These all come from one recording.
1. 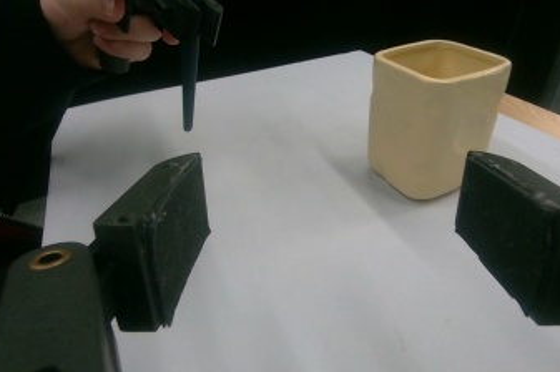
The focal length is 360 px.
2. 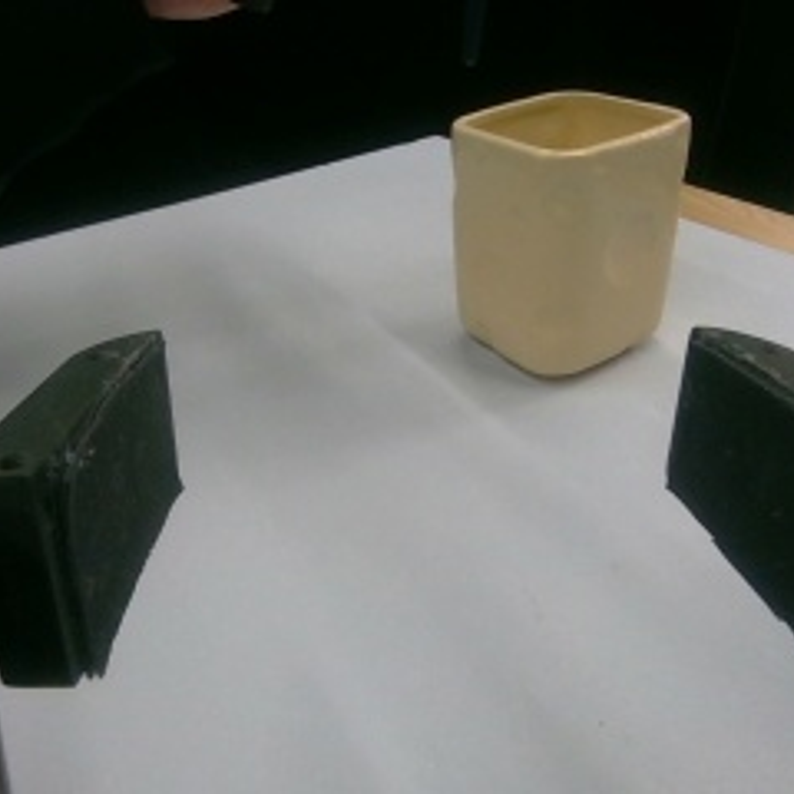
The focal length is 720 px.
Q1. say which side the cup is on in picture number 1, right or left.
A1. right

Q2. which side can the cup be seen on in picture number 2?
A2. right

